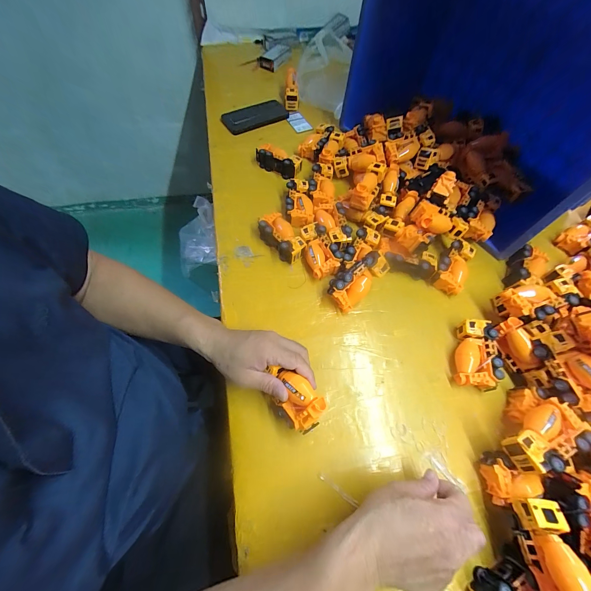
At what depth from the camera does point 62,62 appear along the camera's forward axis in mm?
910

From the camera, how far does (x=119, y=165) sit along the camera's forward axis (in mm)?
1229

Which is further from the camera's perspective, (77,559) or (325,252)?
(325,252)

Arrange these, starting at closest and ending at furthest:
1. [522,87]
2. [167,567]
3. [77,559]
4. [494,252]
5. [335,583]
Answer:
[77,559], [335,583], [167,567], [494,252], [522,87]

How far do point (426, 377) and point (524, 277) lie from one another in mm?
258

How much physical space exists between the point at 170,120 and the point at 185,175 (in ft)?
0.97

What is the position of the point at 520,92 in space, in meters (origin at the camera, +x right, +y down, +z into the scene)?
(0.498, -0.448, 0.594)

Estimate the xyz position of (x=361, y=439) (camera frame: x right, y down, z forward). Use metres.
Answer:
(0.090, 0.197, 0.368)

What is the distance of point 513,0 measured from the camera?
526 mm

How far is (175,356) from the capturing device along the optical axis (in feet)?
1.54

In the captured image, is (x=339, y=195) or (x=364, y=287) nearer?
(x=364, y=287)

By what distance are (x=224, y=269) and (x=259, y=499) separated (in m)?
0.34

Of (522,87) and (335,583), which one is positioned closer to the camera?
(335,583)

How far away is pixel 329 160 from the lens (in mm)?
582

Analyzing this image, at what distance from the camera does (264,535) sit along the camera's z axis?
1.029ft

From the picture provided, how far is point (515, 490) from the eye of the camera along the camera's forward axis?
0.32 meters

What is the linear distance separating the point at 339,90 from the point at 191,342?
2.812 ft

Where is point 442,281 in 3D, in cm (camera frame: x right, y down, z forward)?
(25.8, -2.5, 47.0)

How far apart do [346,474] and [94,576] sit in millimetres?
261

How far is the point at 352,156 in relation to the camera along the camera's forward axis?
578 millimetres

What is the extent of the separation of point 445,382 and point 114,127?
143.8cm

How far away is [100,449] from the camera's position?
238mm

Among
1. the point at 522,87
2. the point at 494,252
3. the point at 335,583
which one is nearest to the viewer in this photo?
the point at 335,583
